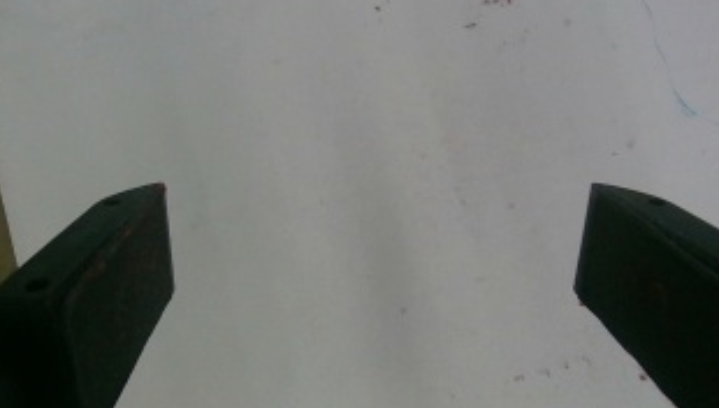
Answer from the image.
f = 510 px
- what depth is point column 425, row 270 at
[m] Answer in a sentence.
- In camera coordinates, point column 425, row 270 has a depth of 0.22 m.
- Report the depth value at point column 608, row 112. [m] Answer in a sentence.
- The depth of point column 608, row 112 is 0.22 m.
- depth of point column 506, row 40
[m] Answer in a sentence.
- Measured from the camera, point column 506, row 40 is 0.22 m away.
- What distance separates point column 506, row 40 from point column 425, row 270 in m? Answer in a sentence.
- The actual distance between point column 506, row 40 and point column 425, row 270 is close to 0.11 m.
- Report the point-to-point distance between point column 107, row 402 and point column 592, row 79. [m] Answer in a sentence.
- Going straight from point column 107, row 402 to point column 592, row 79 covers 0.22 m.
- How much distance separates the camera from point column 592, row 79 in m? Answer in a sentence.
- The estimated depth of point column 592, row 79 from the camera is 0.22 m.
